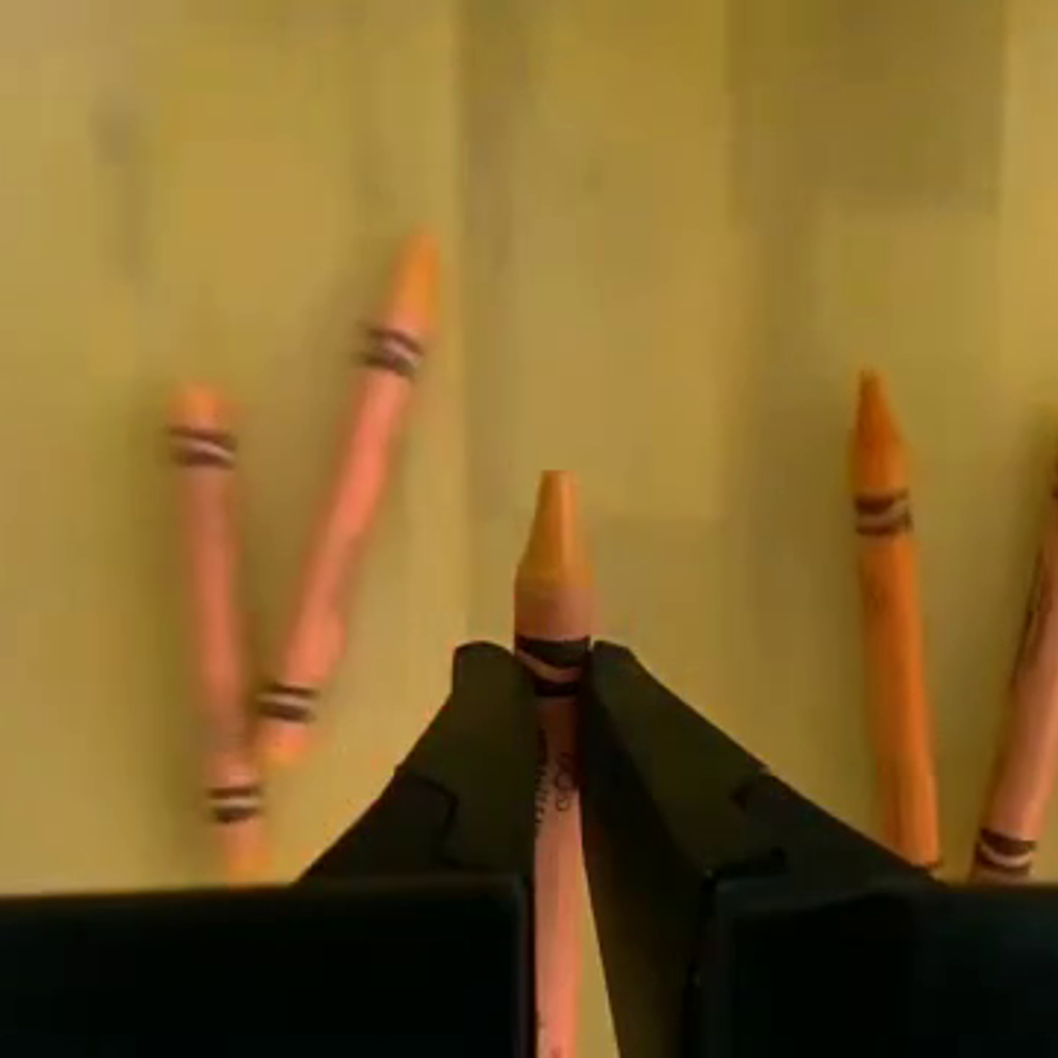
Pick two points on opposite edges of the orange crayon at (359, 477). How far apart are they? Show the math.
True size: about 9.5 cm
Edge pixels: (272, 762), (432, 243)
Size in the image = sqrt((432 - 272)^2 + (762 - 243)^2) = 543 px
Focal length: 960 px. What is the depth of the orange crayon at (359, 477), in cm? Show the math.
Distance from the camera = focal length * true size / size in the image = 960 * 9.5 / 543 = 16.8 cm
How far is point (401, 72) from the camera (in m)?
0.157
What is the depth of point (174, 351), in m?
0.165
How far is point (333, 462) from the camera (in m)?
0.165
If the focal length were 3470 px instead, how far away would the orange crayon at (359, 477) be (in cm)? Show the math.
Distance from the camera = focal length * true size / size in the image = 3470 * 9.5 / 543 = 60.7 cm
